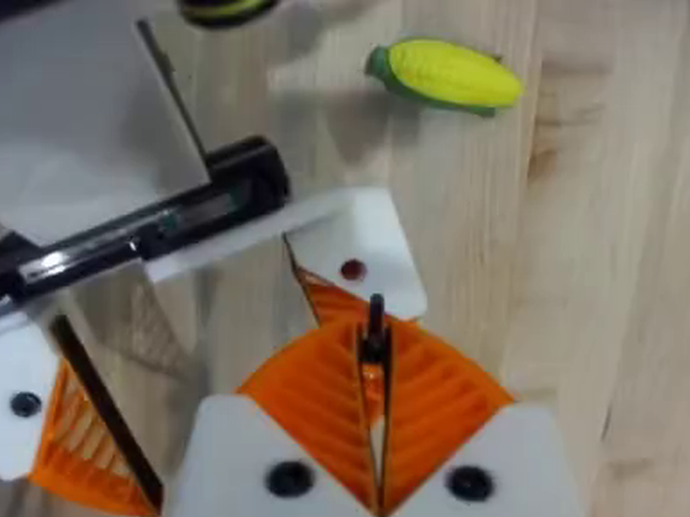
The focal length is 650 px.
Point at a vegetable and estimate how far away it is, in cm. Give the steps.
Pixel: (442, 76)
Endpoints: (369, 54), (521, 95)
Size in pixels = √((521 - 369)² + (95 - 54)²) = 157 px
True size ≈ 9.2 cm
Depth = focal length × true size / size in pixels = 650 × 9.2 / 157 = 38.1 cm
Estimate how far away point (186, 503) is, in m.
0.13
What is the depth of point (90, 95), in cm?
14.0
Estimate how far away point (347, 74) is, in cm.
38.2
